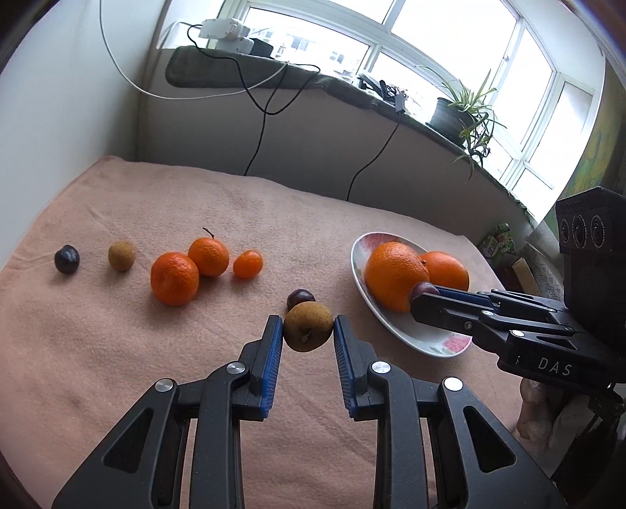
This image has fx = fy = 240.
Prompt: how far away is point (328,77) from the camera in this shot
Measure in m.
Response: Roughly 0.367 metres from the viewpoint.

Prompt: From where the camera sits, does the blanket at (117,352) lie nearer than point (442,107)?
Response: Yes.

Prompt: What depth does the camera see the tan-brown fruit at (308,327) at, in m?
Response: The depth is 0.113 metres.

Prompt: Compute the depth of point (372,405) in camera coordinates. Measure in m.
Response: Roughly 0.065 metres.

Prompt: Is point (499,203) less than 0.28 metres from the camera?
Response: No.

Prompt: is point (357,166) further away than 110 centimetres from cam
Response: No.

